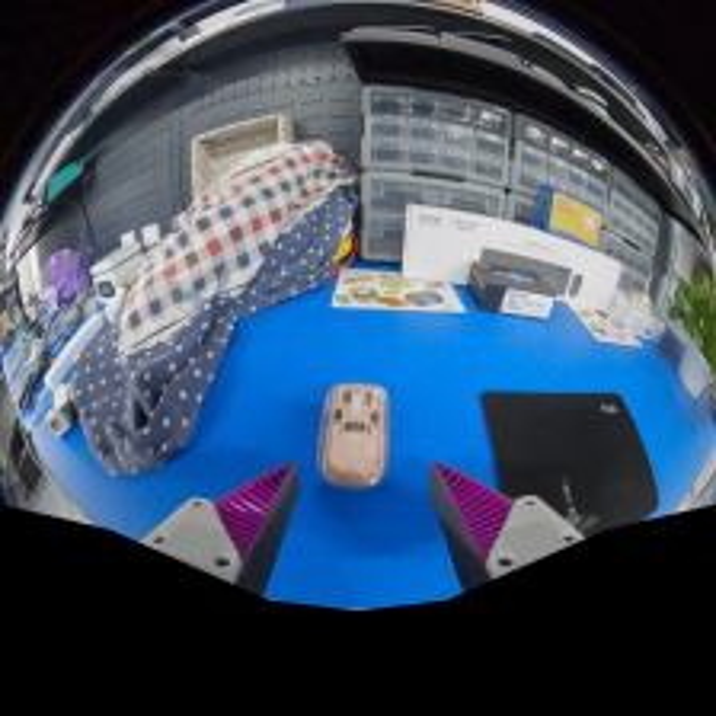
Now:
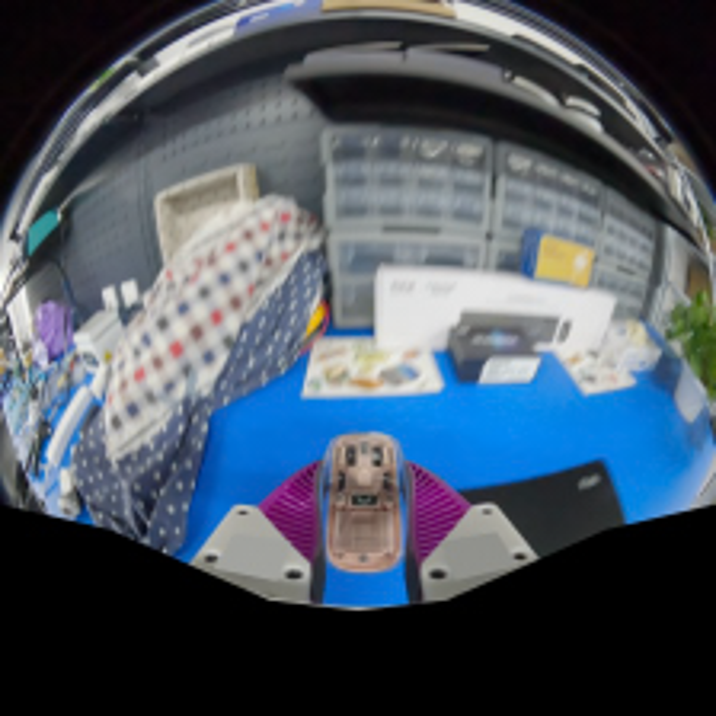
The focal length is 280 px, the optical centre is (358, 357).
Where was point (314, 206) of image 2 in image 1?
[347, 154]
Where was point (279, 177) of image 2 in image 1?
[314, 129]
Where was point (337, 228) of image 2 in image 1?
[371, 168]
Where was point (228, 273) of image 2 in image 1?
[271, 189]
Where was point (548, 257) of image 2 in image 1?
[560, 211]
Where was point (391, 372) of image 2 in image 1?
[416, 295]
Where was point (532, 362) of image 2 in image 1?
[548, 300]
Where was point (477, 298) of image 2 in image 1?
[497, 239]
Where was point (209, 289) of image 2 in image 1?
[252, 199]
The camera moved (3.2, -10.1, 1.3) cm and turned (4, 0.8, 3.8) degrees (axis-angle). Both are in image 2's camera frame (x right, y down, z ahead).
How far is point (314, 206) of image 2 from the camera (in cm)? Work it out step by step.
Match in image 1: (347, 154)
Lens distortion: too large to triangulate
Depth ≈ 56.6 cm
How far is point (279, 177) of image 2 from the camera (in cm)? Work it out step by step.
Match in image 1: (314, 129)
Lens distortion: too large to triangulate
Depth ≈ 52.3 cm
